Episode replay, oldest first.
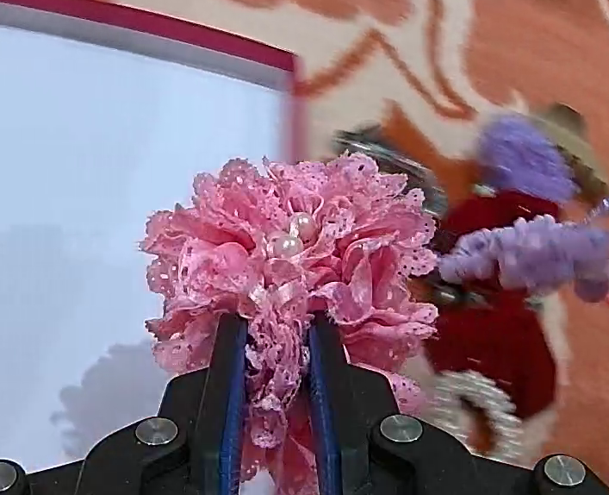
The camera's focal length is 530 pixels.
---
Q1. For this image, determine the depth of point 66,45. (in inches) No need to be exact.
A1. About 12 inches from the camera.

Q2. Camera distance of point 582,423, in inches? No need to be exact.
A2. Around 11 inches.

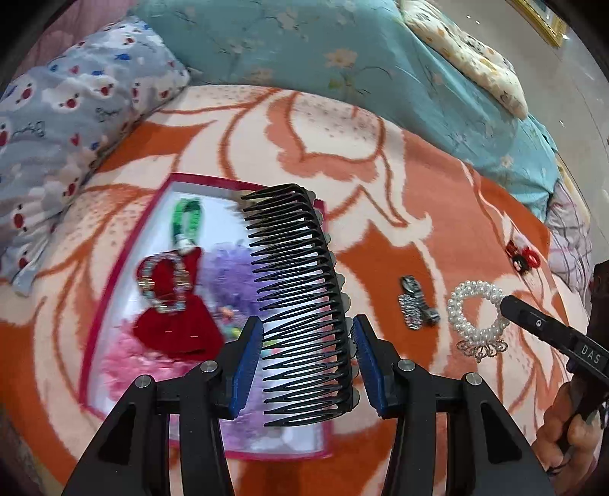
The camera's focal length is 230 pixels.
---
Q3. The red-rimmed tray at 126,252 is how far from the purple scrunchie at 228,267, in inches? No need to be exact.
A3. That's roughly 5 inches.

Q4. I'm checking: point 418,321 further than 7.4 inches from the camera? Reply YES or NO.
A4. YES

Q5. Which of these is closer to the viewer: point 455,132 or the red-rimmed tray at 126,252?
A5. The red-rimmed tray at 126,252 is closer.

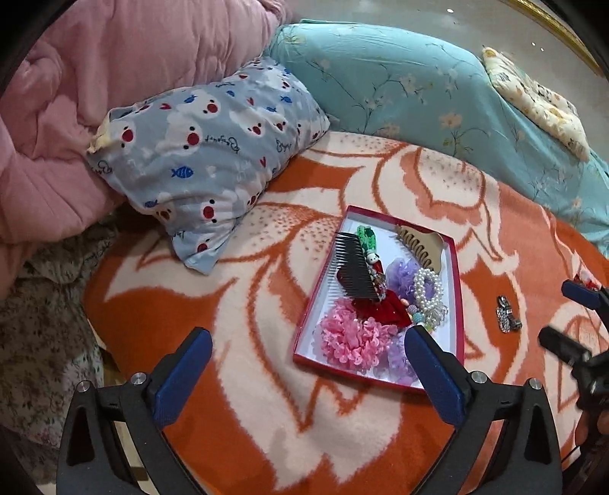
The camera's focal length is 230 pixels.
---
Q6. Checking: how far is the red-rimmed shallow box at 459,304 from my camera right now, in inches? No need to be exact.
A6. It's 13 inches away.

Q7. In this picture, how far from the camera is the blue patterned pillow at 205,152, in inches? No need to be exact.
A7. It's about 13 inches away.

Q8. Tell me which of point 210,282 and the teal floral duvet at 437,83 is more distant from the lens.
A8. The farther one is the teal floral duvet at 437,83.

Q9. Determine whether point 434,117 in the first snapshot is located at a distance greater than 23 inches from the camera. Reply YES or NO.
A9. NO

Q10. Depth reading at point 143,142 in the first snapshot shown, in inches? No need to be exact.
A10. 12 inches, roughly.

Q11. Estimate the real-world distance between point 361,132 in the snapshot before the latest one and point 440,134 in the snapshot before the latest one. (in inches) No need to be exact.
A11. My estimate is 10 inches.

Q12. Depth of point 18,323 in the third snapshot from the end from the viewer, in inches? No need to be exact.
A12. It's roughly 8 inches from the lens.

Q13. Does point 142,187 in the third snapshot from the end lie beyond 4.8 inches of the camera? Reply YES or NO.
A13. YES

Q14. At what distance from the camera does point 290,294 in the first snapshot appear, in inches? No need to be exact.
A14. Maybe 5 inches.

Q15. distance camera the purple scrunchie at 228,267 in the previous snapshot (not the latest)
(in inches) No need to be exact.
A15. Somewhere near 9 inches.

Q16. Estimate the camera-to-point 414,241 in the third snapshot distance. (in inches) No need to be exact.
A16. About 16 inches from the camera.

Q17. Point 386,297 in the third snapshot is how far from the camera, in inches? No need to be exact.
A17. Roughly 13 inches.

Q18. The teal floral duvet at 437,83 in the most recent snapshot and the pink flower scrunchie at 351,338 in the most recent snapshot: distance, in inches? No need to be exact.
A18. Approximately 26 inches.

